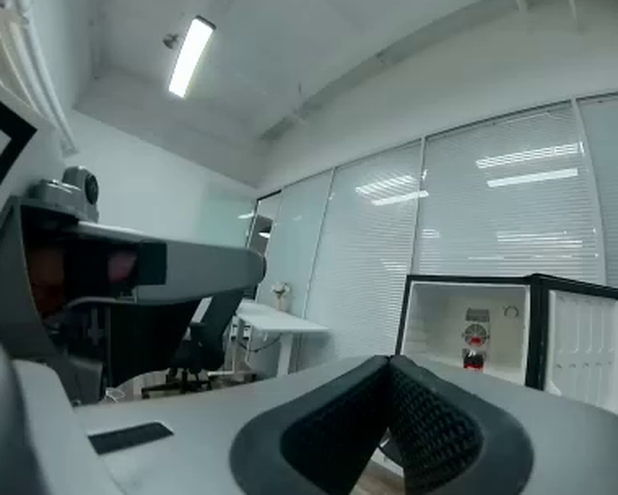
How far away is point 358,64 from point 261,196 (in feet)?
8.302

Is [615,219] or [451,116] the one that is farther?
[451,116]

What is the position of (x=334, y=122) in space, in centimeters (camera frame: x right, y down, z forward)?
(25.1, -154.6, 288.5)

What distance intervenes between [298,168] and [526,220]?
9.201 feet

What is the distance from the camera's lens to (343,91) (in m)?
2.897

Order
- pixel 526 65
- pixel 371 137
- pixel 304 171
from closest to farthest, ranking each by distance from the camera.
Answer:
pixel 526 65
pixel 371 137
pixel 304 171

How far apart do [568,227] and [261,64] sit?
3.469 m

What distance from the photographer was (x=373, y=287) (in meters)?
1.743

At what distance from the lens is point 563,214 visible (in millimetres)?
785

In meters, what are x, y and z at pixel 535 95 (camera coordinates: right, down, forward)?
(1.360, -0.993, 0.951)

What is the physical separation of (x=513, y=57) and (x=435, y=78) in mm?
716

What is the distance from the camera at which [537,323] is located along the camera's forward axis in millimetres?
414

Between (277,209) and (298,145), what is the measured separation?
0.991 m

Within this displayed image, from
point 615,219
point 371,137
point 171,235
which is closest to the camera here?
point 615,219

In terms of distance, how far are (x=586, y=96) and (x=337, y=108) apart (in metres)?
2.748

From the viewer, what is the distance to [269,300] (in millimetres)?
2936

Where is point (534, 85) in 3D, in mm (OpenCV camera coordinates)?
(1382, -1087, 961)

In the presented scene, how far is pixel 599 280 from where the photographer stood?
598 millimetres

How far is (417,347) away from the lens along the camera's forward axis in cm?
76.9

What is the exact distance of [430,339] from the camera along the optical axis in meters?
0.827

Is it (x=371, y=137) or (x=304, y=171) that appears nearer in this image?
(x=371, y=137)

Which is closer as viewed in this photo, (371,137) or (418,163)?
(418,163)

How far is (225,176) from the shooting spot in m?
4.133
